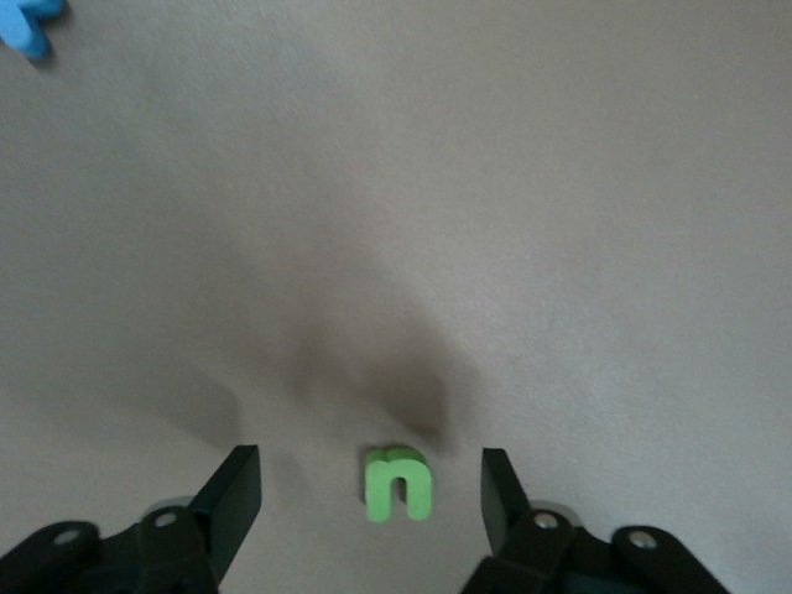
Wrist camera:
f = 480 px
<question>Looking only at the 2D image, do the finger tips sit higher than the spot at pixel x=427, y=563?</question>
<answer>yes</answer>
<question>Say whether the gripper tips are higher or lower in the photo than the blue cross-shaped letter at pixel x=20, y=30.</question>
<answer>lower</answer>
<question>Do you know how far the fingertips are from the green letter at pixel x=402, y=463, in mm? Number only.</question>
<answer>13</answer>
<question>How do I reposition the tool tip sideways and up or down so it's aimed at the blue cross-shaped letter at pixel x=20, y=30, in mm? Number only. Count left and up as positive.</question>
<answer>[95, 140]</answer>
